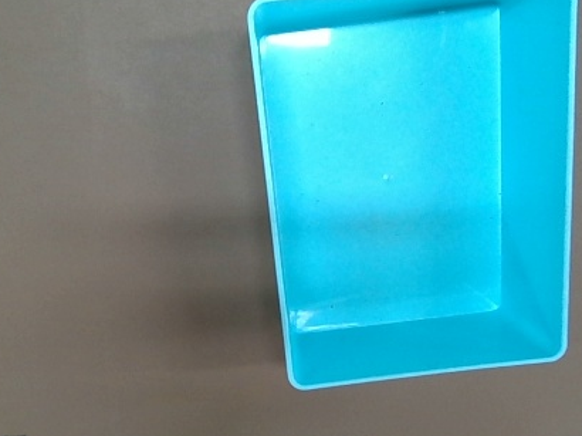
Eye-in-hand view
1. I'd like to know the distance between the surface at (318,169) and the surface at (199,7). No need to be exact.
18 cm
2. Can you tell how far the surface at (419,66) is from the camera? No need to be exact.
53 cm
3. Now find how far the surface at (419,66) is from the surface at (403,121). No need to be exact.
5 cm
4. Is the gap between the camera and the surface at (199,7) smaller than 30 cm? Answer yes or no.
no
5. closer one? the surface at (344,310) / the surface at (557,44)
the surface at (557,44)
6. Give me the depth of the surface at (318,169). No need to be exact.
54 cm
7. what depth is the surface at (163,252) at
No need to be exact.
54 cm
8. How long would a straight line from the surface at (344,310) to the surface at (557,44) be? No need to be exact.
29 cm
